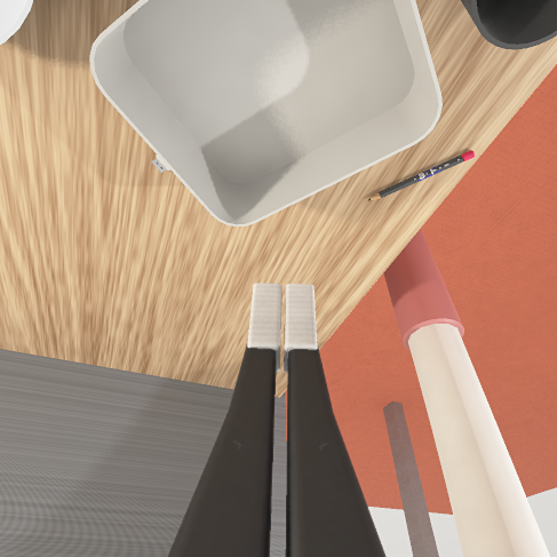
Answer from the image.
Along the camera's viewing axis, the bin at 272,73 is 313 mm out.
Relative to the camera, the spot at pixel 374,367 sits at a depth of 2307 mm.
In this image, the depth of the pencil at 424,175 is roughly 378 mm.
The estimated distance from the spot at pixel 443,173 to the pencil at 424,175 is 23 mm.
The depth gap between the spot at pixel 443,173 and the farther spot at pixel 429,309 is 163 mm.
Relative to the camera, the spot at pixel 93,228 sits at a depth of 436 mm.
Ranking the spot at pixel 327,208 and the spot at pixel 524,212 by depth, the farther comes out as the spot at pixel 524,212.
